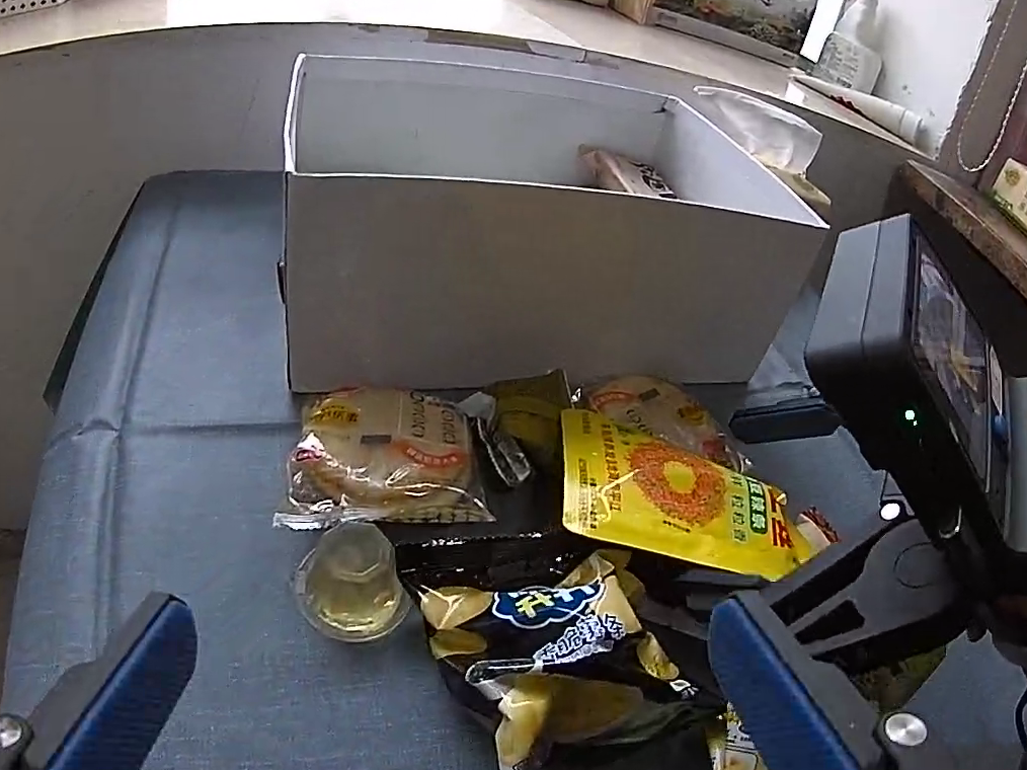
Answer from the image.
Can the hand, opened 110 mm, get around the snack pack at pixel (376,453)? Yes.
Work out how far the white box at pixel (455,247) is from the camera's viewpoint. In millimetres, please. 264 mm.
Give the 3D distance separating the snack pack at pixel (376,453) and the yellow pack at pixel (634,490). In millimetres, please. 107 mm.
